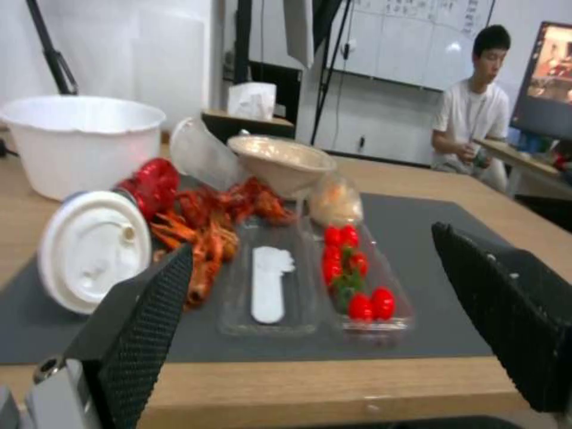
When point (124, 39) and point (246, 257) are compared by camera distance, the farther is point (124, 39).
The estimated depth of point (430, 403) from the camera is 10.1 inches.
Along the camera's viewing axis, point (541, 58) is 52.0 inches out.
